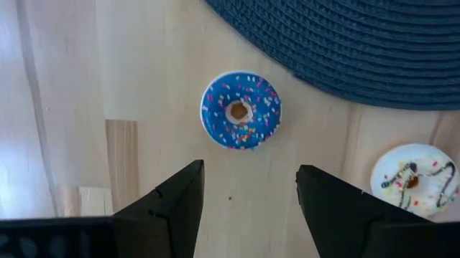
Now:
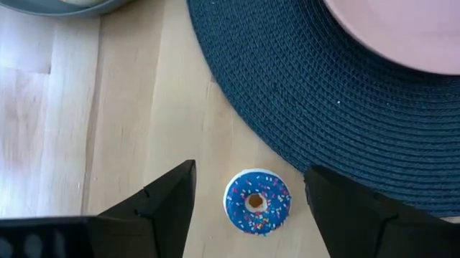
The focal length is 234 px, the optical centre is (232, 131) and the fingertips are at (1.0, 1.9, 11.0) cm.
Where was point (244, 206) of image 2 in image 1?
[225, 116]
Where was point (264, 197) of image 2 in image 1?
[247, 104]
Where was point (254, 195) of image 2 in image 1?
[236, 104]
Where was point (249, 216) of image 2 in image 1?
[232, 127]
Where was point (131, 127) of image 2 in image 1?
[75, 38]
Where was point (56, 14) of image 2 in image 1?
out of view
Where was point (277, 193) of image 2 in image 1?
[262, 96]
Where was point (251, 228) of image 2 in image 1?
[236, 142]
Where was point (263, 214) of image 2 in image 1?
[248, 124]
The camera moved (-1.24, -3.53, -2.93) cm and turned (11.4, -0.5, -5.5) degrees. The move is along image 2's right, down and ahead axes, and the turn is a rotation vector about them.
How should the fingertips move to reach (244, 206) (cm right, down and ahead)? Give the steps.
Same point in image 1: (225, 116)
Lens distortion: small
With the camera's turn undone = (225, 116) rotated by (-11.4, 0.5, 5.5) degrees = (226, 162)
Shift in y = 162 - 206 = -44 px
Pixels from centre = 162 - 131 = 31 px
Depth = (focal length * move down - pixels from centre * move ahead) / shift = (234 * (-3.53) - 31 * (-2.93)) / (-44) = (-826.02 - (-90.83)) / (-44) = -735.19 / (-44) = 16.7 cm
Right of the camera = (x - centre x) * depth / focal length = (244 - 232) * 16.7 / 234 = 0.9 cm
Down from the camera = (y - centre y) * depth / focal length = (206 - 131) * 16.7 / 234 = 5.4 cm
Offset = (right, down, depth) - fingertips = (0.9, 5.4, 16.7) - (1.0, 1.9, 11.0) = (-0.1, 3.5, 5.7) cm
Between the fingers? no
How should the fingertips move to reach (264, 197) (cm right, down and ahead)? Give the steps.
Same point in image 1: (247, 104)
Lens distortion: small
With the camera's turn undone = (247, 104) rotated by (-11.4, 0.5, 5.5) degrees = (249, 152)
Shift in y = 152 - 197 = -45 px
Pixels from centre = 152 - 131 = 21 px
Depth = (focal length * move down - pixels from centre * move ahead) / shift = (234 * (-3.53) - 21 * (-2.93)) / (-45) = (-826.02 - (-61.53)) / (-45) = -764.49 / (-45) = 17.0 cm
Right of the camera = (x - centre x) * depth / focal length = (264 - 232) * 17.0 / 234 = 2.3 cm
Down from the camera = (y - centre y) * depth / focal length = (197 - 131) * 17.0 / 234 = 4.8 cm
Offset = (right, down, depth) - fingertips = (2.3, 4.8, 17.0) - (1.0, 1.9, 11.0) = (1.3, 2.9, 6.0) cm
Between the fingers? no
